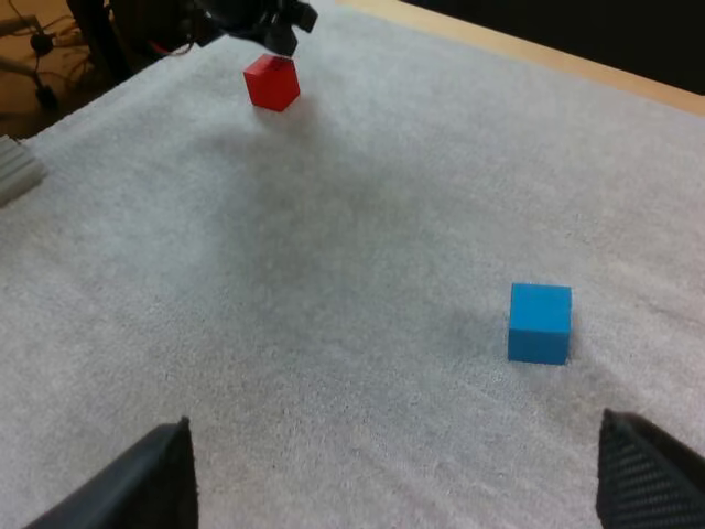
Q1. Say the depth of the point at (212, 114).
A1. 28.5 inches

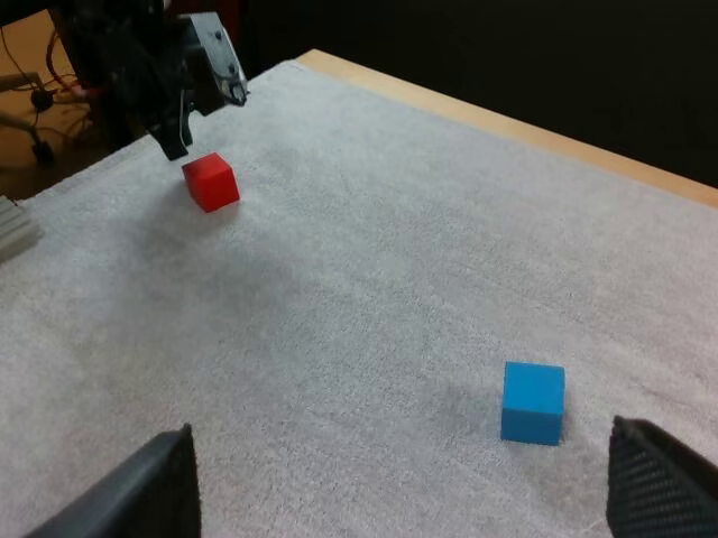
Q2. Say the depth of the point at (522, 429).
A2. 18.6 inches

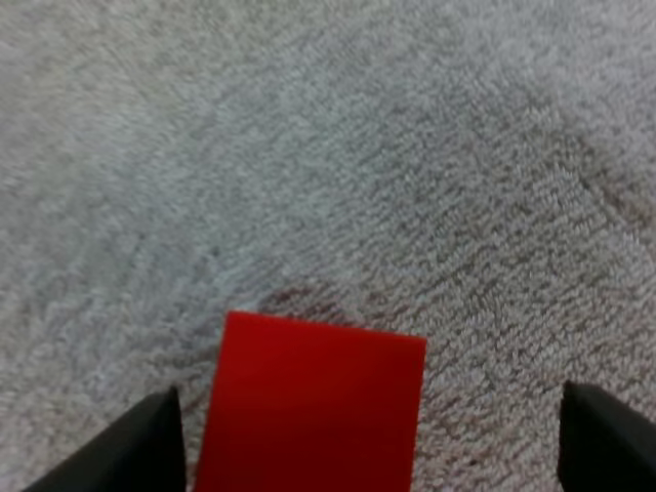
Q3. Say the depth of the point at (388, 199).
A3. 6.5 inches

